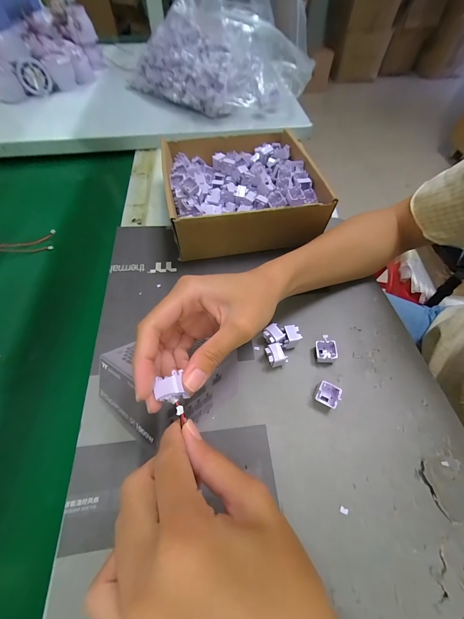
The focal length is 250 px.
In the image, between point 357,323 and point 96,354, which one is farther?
point 357,323

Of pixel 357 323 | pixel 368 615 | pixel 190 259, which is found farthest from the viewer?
pixel 190 259

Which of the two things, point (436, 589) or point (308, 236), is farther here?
point (308, 236)

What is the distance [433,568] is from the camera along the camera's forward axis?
0.185m

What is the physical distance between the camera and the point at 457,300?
2.221 ft

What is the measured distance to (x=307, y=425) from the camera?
0.236m

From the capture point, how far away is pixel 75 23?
1.936 ft

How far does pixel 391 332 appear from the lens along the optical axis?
0.297m

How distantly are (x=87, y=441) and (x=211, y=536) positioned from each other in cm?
17.1

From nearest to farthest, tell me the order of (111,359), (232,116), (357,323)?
1. (111,359)
2. (357,323)
3. (232,116)

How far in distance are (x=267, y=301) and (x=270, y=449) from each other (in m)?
0.137

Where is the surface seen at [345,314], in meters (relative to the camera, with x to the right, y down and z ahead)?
(0.138, 0.006, 0.303)

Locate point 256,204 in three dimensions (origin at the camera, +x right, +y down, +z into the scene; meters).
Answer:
(0.035, -0.150, 0.357)

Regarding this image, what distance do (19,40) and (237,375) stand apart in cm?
82.4

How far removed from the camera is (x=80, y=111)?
590mm

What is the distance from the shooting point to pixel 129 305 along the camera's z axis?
0.300 meters

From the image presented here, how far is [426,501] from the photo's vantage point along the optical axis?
0.205 m

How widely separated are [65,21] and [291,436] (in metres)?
0.979

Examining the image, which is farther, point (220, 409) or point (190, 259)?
point (190, 259)

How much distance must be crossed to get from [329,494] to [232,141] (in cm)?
49.2

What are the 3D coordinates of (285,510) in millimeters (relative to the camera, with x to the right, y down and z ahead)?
(44, 164, 204)

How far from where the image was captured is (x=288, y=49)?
1.383 feet

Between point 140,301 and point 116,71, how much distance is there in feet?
2.254
